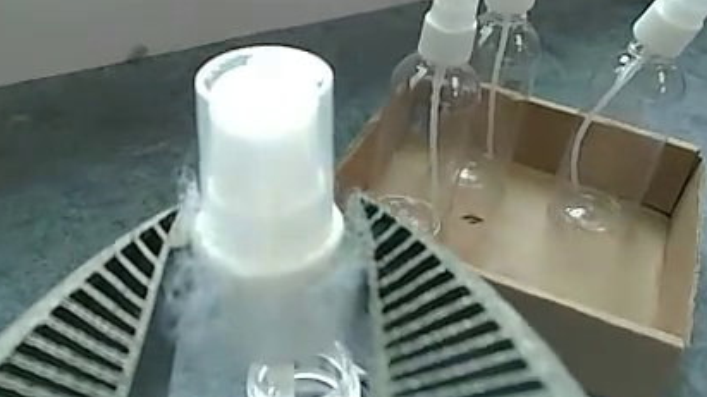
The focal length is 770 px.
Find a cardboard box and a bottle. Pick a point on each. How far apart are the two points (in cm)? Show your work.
Cardboard box: pixel (640, 296), depth: about 36.2 cm
Bottle: pixel (434, 102), depth: about 34.5 cm
Difference in the image plane: about 13.5 cm
Depth difference = 36.2 - 34.5 = 1.7 cm
Total distance = sqrt(difference in the image plane^2 + depth difference^2) = sqrt(13.5^2 + 1.7^2) = 13.6 cm
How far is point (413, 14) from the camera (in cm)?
61.4
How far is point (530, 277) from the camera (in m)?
0.37
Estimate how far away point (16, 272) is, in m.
0.35
